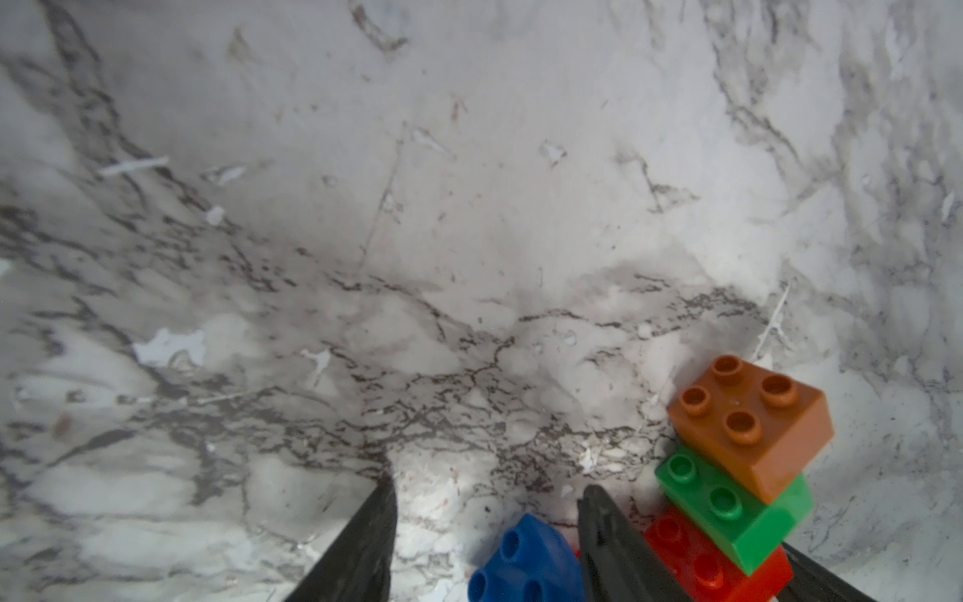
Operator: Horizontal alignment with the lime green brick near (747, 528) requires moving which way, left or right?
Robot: That's right.
